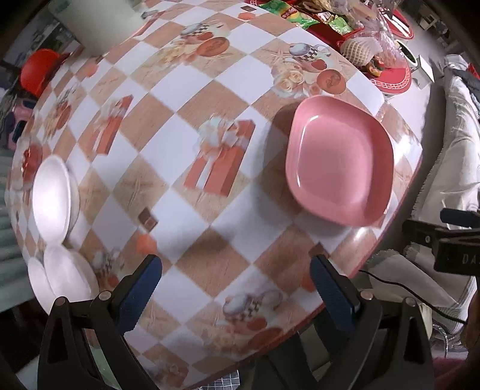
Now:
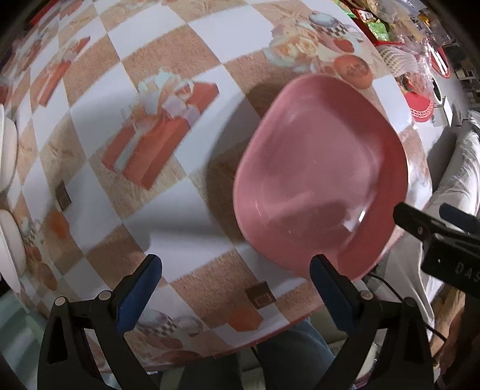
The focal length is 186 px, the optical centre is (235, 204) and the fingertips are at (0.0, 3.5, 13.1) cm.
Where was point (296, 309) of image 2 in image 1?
[348, 260]
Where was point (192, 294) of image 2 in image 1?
[270, 267]
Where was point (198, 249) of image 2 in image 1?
[270, 229]
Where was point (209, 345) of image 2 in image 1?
[289, 316]
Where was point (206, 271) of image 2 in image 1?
[278, 244]
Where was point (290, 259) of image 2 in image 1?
[337, 216]
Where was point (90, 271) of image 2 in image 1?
[180, 277]
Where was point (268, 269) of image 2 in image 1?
[319, 231]
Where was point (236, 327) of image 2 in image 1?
[308, 288]
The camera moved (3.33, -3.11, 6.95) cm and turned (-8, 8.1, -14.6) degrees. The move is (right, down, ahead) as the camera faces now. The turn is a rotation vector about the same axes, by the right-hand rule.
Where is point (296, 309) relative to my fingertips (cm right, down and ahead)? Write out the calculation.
Match in image 1: (348, 260)
Lens distortion: noticeable, but triangulation still works here
Without the rotation = (348, 260) rotated by (8, -8.1, 14.6) degrees = (299, 251)
Shift in y = 251 - 309 = -58 px
Pixels from centre = 251 - 204 = 47 px
Depth = (focal length · move down - pixels from centre · move ahead) / shift = (186 · (-3.11) - 47 · 6.95) / (-58) = (-578.46 - 326.65) / (-58) = -905.11 / (-58) = 15.6 cm
Right of the camera ≈ 6.0 cm
Down from the camera ≈ 10.5 cm
From the fingertips = (right, down, depth) - fingertips = (6.0, 10.5, 15.6) - (0.0, 3.5, 13.1) = (6.0, 7.0, 2.5) cm
Would the fingertips close on that exact spot? no
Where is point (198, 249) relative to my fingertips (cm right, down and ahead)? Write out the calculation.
Match in image 1: (270, 229)
Lens distortion: small
Without the rotation = (270, 229) rotated by (8, -8.1, 14.6) degrees = (239, 207)
Shift in y = 207 - 249 = -42 px
Pixels from centre = 207 - 204 = 3 px
Depth = (focal length · move down - pixels from centre · move ahead) / shift = (186 · (-3.11) - 3 · 6.95) / (-42) = (-578.46 - 20.85) / (-42) = -599.31 / (-42) = 14.3 cm
Right of the camera ≈ -3.0 cm
Down from the camera ≈ 3.6 cm
From the fingertips = (right, down, depth) - fingertips = (-3.0, 3.6, 14.3) - (0.0, 3.5, 13.1) = (-3.0, 0.1, 1.2) cm
Would the fingertips close on that exact spot? maybe
